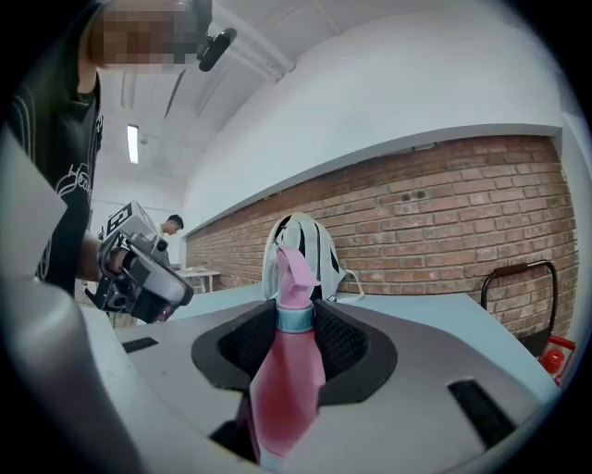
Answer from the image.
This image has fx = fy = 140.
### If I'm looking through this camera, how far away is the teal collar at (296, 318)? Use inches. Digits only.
3.7

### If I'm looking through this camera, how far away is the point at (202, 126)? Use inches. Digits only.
71.4

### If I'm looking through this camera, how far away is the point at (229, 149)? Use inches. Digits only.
59.1

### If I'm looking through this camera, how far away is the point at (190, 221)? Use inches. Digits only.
96.3

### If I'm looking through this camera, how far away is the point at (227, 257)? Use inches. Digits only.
60.1

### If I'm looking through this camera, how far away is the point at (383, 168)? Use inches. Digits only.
24.3

